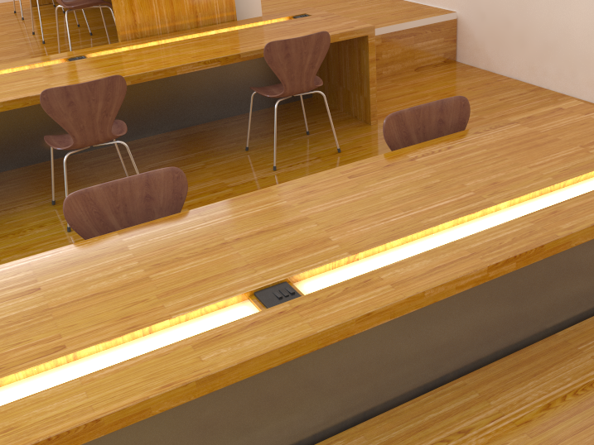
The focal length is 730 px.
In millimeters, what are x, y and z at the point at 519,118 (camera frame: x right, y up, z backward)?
(826, 386, -2712)

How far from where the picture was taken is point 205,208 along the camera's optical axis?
2.23m

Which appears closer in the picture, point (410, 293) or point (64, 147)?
point (410, 293)

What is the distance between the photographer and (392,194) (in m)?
2.22

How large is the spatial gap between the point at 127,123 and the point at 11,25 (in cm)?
246

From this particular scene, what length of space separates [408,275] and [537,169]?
752mm

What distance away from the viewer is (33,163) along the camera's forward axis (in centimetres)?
432

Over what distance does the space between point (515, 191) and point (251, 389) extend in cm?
104

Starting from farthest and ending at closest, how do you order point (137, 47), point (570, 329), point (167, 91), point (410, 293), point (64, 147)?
1. point (167, 91)
2. point (137, 47)
3. point (64, 147)
4. point (570, 329)
5. point (410, 293)

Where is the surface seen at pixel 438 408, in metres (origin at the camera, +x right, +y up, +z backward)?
(0.35, -0.46, -1.84)

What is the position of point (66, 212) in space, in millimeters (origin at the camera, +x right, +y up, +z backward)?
(-684, 31, -2184)

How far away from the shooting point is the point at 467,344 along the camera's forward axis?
1.92 m

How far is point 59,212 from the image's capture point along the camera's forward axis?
371 centimetres

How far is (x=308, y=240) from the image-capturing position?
201cm

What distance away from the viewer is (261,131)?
453 centimetres

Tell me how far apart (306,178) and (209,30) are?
2.36 m

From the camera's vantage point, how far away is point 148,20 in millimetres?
4370

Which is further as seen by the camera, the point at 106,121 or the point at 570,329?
the point at 106,121

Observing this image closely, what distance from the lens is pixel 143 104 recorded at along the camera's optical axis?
4.50m

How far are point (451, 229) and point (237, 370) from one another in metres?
0.79

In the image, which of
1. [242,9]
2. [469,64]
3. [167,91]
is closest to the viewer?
[167,91]

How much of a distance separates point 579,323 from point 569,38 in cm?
300

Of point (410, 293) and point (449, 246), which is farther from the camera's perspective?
point (449, 246)
